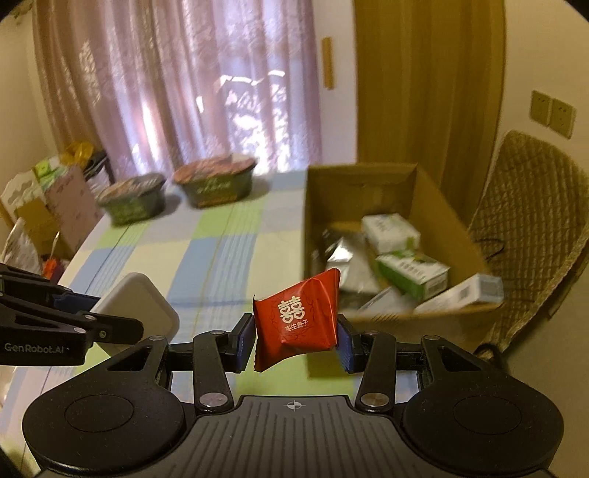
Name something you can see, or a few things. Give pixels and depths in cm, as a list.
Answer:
- red candy packet (296, 318): 13.1 cm
- box (434, 191): 39.0 cm

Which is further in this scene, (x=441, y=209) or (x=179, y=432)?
(x=441, y=209)

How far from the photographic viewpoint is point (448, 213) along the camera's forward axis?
1.131ft

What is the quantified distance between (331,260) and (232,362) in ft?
1.006

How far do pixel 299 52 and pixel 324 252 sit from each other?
4.150ft

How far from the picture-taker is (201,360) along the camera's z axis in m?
0.077

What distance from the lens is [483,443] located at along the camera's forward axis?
0.035 meters

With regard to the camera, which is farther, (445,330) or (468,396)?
(445,330)

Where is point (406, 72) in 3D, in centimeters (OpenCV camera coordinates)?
(29.7, -48.3, 56.6)

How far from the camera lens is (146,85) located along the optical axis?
1146 millimetres

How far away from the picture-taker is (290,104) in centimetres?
136.0

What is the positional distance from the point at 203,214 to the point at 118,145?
1301 millimetres

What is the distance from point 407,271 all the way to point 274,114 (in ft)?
4.427

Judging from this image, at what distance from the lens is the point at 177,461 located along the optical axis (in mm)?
36

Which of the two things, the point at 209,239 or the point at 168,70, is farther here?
the point at 168,70

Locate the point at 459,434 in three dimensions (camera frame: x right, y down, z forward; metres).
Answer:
(0.034, 0.037, 0.040)

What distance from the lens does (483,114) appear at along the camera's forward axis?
62.6cm

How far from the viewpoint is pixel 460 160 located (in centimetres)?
73.9
